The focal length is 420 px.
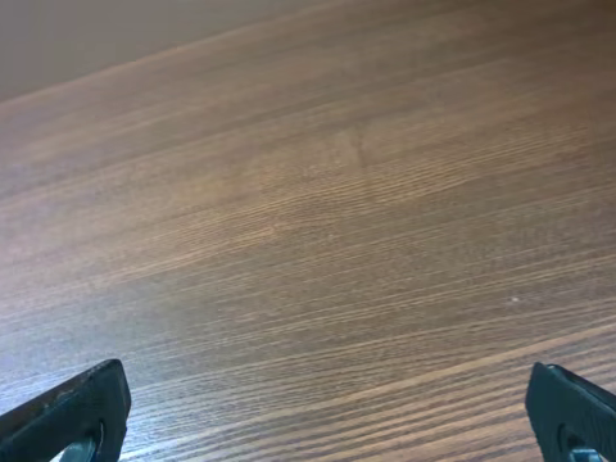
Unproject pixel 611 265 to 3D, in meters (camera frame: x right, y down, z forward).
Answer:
(0.169, 0.019, 0.218)

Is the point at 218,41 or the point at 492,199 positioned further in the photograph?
the point at 218,41

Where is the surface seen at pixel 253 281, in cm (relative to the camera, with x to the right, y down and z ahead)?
(-3.5, 3.3, 27.6)

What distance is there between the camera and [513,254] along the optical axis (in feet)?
0.783

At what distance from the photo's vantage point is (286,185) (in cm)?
32.8

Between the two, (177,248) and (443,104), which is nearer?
(177,248)

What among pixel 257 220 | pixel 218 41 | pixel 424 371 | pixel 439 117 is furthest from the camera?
pixel 218 41

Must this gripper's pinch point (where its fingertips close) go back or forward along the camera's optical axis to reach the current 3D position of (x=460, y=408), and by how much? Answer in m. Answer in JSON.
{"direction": "forward", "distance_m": 0.100}

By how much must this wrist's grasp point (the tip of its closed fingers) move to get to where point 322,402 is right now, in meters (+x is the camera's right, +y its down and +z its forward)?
(0.001, 0.054, 0.120)

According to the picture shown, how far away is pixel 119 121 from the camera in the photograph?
18.24 inches

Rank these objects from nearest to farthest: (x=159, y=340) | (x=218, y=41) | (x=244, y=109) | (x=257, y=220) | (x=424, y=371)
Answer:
(x=424, y=371), (x=159, y=340), (x=257, y=220), (x=244, y=109), (x=218, y=41)

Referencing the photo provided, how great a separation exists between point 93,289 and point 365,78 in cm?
29.6

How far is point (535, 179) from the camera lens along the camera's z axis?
10.62 inches

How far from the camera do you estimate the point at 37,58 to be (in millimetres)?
546

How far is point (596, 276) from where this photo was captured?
0.217 m

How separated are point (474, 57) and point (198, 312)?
329mm

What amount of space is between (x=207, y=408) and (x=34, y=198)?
297 millimetres

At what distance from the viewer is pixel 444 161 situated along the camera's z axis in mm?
301

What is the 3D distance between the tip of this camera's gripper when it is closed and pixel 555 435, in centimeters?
4.7

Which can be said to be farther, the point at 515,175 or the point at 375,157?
the point at 375,157

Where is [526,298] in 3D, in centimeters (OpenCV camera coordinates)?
(12.0, 3.7, 22.0)

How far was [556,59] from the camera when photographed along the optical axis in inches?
13.57

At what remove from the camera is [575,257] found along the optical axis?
227 millimetres

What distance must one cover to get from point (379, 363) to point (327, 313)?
4.4cm

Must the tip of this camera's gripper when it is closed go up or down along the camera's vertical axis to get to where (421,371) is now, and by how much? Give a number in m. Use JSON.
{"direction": "down", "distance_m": 0.038}

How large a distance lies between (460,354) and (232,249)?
0.547 ft

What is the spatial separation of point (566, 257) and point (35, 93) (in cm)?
64.3
